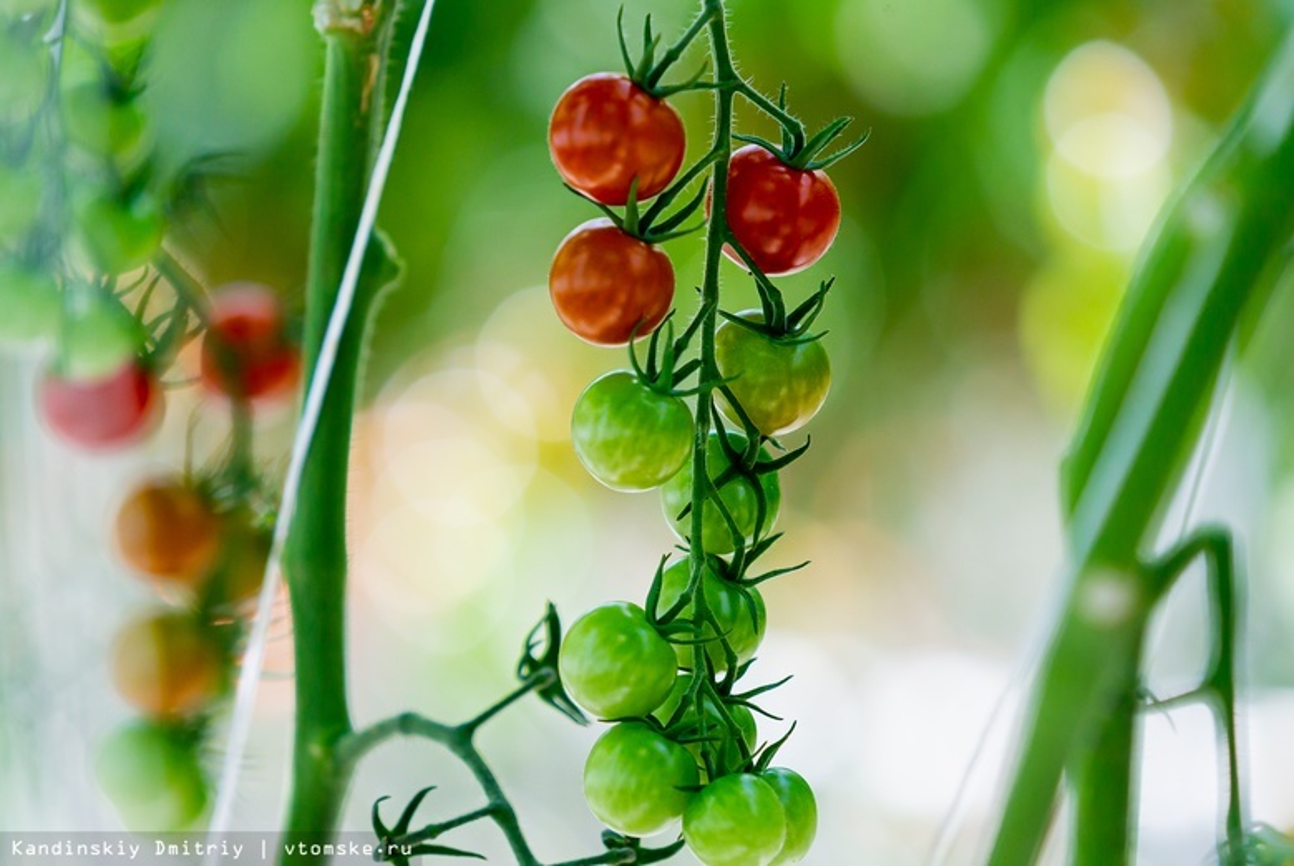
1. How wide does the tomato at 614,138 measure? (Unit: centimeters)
Just about 2.8 centimeters.
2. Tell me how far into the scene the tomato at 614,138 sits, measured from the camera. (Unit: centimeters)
It's about 39.3 centimeters away.
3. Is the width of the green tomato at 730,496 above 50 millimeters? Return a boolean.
False
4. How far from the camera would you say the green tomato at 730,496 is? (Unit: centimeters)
Looks like 40.9 centimeters.
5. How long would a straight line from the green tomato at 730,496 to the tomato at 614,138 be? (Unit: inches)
~3.1 inches
